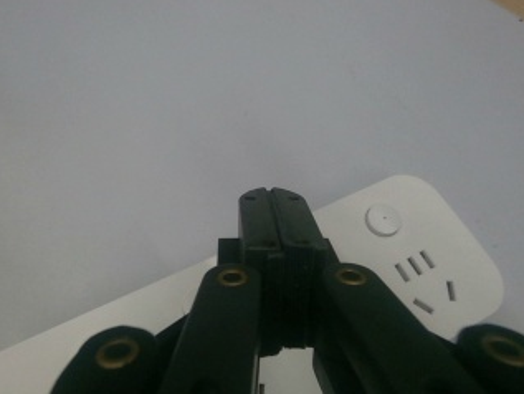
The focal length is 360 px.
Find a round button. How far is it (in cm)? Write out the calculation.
Position in the image: (382, 221)
Edge pixels: (366, 220), (400, 220)
Apparent span = 400 − 366 = 34 px
Physical span ≈ 1.4 cm
Distance = focal length × physical span ÷ apparent span = 360 × 1.4 ÷ 34 = 14.8 cm
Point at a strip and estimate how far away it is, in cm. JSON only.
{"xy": [417, 270], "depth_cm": 14.0}
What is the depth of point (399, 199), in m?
0.154
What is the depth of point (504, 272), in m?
0.172
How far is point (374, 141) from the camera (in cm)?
20.6
